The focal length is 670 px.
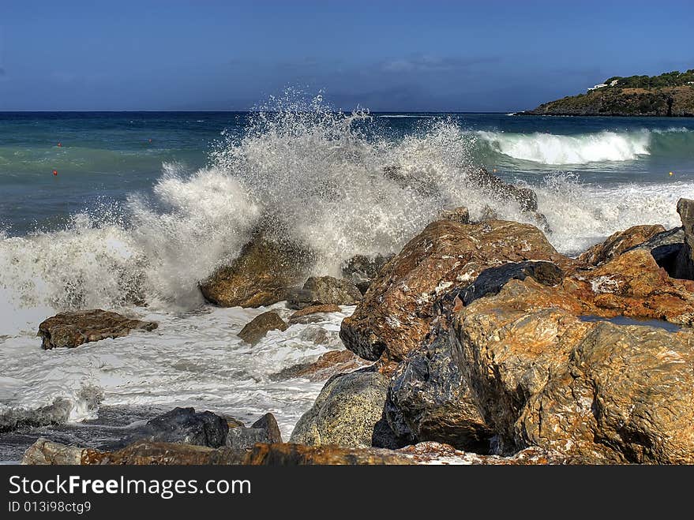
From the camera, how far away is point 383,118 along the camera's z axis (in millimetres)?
64435

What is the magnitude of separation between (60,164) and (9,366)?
53.2 ft

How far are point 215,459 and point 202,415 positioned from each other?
2.21 meters

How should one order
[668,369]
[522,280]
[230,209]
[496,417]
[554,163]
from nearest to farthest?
[668,369]
[496,417]
[522,280]
[230,209]
[554,163]

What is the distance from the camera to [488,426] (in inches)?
116

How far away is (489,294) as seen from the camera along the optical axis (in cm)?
351

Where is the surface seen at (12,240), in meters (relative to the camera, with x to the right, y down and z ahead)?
(-5.03, -0.30, 10.07)

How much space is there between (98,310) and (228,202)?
113 inches

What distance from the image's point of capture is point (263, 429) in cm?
460

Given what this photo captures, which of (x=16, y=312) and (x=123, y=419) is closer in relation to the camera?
(x=123, y=419)

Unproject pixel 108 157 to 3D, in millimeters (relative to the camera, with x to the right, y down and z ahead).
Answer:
(-8365, -3601, 23521)

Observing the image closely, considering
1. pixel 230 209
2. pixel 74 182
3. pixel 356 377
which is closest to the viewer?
pixel 356 377

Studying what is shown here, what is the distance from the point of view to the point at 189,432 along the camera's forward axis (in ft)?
15.0

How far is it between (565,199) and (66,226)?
9716 millimetres

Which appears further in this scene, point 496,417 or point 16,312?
point 16,312

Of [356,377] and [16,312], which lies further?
[16,312]

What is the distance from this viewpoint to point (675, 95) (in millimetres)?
74104

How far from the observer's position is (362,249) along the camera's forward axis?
9.52 meters

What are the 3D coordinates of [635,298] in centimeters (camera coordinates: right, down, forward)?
(146, 20, 340)

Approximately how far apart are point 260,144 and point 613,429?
9167 mm

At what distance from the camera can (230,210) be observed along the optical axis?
1015 centimetres

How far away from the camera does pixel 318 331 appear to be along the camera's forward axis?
23.3 ft

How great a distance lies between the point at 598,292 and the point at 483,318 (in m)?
1.03
